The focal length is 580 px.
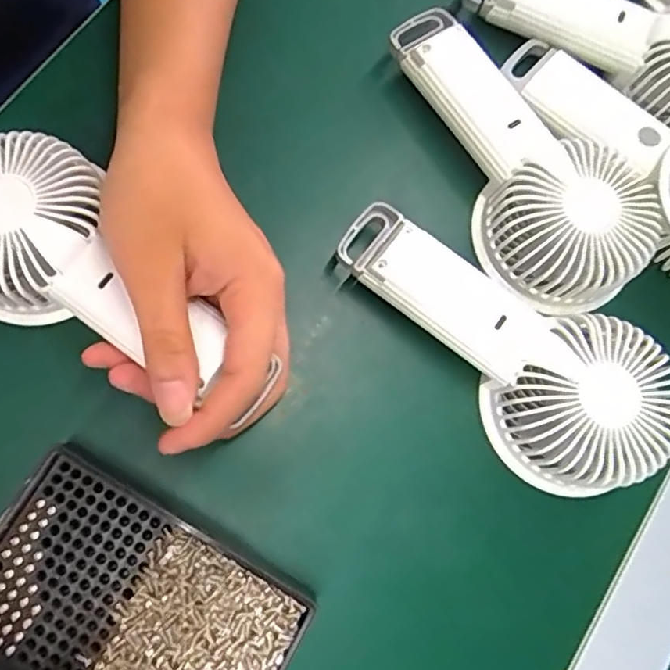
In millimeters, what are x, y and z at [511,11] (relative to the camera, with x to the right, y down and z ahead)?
(98, -182, 326)

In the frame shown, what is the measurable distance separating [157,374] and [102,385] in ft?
0.230

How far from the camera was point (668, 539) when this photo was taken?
14.68 inches

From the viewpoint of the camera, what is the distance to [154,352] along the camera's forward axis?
8.95 inches

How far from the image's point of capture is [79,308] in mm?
248

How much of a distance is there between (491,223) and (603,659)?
0.304 metres

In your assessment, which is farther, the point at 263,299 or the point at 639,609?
the point at 639,609

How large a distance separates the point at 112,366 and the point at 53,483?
60mm

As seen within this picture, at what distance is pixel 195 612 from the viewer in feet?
0.801

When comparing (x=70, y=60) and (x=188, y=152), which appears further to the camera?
(x=70, y=60)

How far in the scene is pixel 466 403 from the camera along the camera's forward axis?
30.3 centimetres

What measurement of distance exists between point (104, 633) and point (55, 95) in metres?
0.290

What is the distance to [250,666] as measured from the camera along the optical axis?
9.49 inches

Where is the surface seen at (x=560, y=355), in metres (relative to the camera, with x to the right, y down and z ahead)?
(0.103, 0.009, 0.274)

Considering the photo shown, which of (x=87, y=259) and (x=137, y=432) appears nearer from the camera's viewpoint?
(x=87, y=259)

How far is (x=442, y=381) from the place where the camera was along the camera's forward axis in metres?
0.305

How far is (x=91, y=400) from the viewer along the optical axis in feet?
0.916

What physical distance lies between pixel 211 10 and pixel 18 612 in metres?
0.282

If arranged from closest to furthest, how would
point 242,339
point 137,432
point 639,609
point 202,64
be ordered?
point 242,339 < point 202,64 < point 137,432 < point 639,609

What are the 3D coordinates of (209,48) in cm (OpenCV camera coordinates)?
(-5.9, -13.4, 26.2)

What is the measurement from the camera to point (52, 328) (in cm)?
27.5

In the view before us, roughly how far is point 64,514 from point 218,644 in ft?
0.289

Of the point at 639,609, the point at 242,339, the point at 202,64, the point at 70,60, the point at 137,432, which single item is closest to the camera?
the point at 242,339
